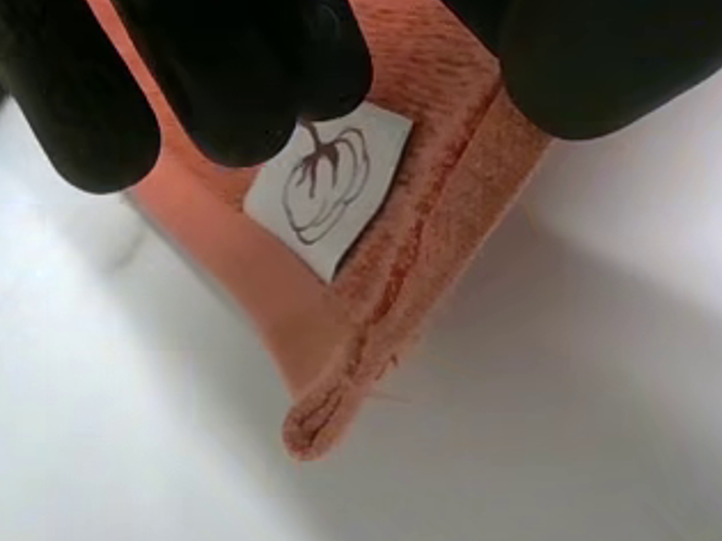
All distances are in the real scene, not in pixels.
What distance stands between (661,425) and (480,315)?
41 millimetres

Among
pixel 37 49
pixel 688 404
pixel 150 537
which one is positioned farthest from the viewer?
pixel 150 537

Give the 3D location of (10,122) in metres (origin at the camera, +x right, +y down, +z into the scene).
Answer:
(-0.117, -0.049, 0.293)

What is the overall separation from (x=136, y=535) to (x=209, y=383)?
0.039 metres

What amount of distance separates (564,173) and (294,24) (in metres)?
0.088

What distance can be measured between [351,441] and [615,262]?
6.6cm

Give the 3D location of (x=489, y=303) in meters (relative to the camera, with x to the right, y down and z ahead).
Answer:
(0.027, 0.007, 0.191)

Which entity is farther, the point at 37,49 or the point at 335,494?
the point at 335,494

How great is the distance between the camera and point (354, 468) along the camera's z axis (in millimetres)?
192

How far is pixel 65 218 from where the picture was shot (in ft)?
0.874

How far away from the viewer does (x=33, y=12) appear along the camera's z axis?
4.42 inches

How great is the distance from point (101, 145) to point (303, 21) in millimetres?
35

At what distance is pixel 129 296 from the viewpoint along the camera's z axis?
24.4cm

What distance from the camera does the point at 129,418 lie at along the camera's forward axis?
0.231 m

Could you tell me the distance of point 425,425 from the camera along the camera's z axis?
0.185 meters

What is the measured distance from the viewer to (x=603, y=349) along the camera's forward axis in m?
0.181

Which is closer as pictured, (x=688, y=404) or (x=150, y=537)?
(x=688, y=404)

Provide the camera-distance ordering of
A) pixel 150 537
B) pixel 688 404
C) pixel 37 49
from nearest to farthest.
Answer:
pixel 37 49 < pixel 688 404 < pixel 150 537

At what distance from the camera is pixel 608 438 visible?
6.89 inches

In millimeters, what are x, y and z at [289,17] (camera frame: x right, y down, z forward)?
(-10, -37, 130)

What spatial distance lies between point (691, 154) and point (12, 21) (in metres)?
0.140

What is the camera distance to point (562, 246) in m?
0.191
